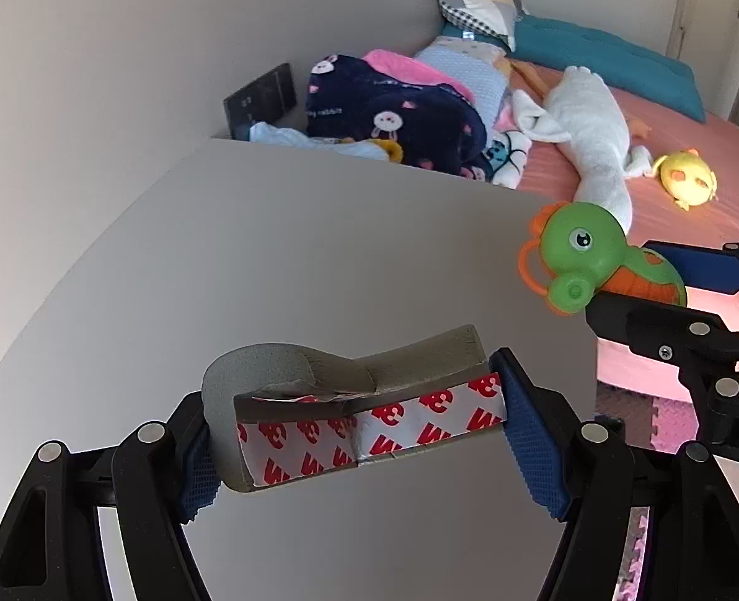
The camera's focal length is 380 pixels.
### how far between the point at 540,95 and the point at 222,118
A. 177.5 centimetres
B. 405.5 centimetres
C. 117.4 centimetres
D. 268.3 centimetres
C. 117.4 centimetres

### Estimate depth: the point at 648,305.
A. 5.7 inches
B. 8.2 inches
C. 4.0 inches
C. 4.0 inches

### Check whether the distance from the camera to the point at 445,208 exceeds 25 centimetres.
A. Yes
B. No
A. Yes

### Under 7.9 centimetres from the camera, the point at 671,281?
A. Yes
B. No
B. No

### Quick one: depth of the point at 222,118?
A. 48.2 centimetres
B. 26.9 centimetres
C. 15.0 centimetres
A. 48.2 centimetres

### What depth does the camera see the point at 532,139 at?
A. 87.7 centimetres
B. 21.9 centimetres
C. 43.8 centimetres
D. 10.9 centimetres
A. 87.7 centimetres

